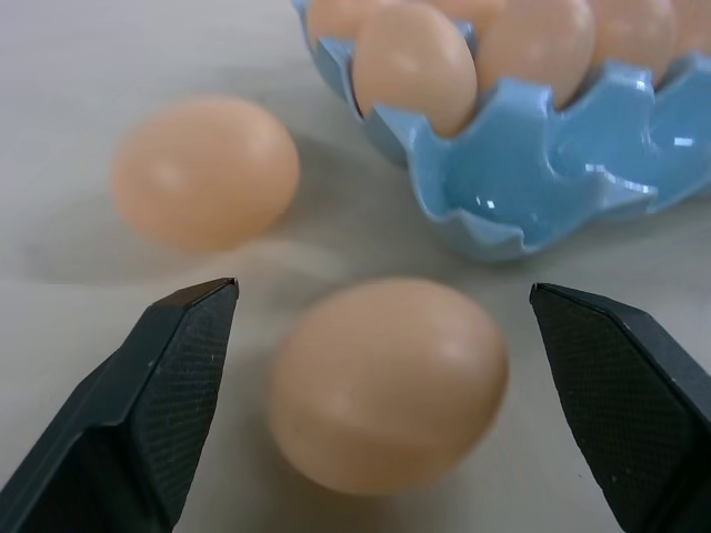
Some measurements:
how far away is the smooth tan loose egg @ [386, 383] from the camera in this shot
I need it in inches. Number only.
3.1
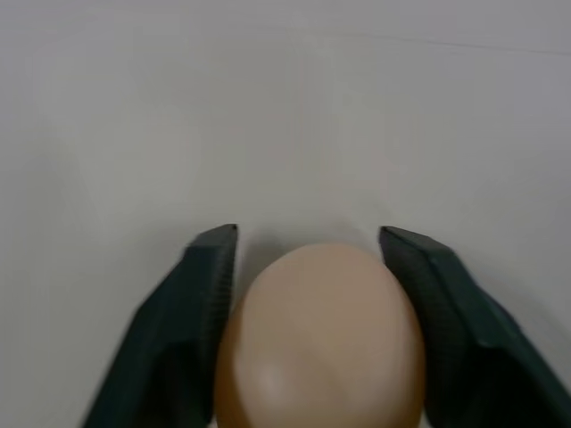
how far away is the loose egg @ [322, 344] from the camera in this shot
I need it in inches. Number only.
2.5
